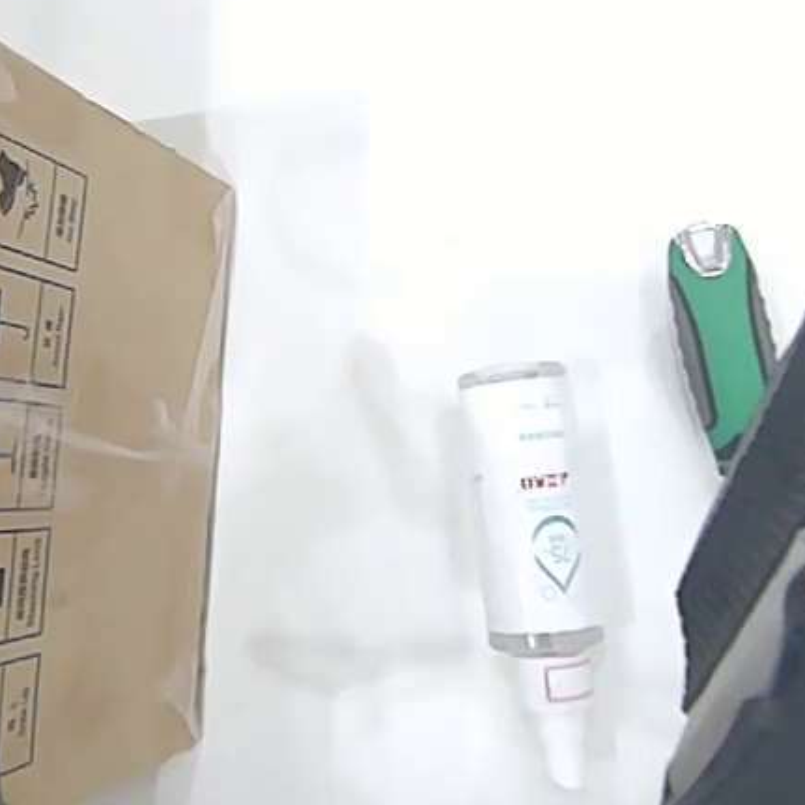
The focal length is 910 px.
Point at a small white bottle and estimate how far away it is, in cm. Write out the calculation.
Location: (520, 409)
Edge pixels: (508, 364), (566, 786)
Size in pixels = √((566 - 508)² + (786 - 364)²) = 426 px
Real size ≈ 14.0 cm
Distance = focal length · real size / size in pixels = 910 · 14.0 / 426 = 29.9 cm
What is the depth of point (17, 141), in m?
0.268
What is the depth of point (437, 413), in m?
0.350
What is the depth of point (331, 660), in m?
0.349
